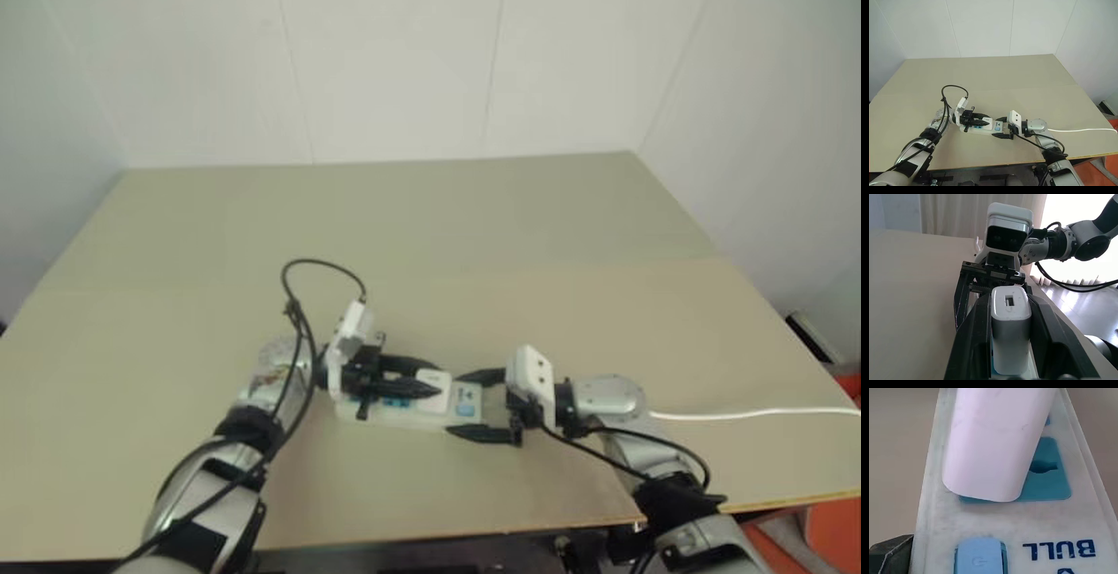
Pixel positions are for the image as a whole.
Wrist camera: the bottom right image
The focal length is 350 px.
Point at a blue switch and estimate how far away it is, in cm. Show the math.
Location: (979, 568)
Edge pixels: (954, 573), (1006, 573)
Apparent size = 1006 − 954 = 52 px
Physical size ≈ 1.2 cm
Distance from the camera = focal length × physical size ÷ apparent size = 350 × 1.2 ÷ 52 = 8.1 cm
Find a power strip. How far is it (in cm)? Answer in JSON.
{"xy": [1016, 542], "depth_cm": 8.8}
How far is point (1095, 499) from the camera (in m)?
0.099
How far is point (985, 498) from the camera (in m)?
0.094
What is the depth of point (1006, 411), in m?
0.081
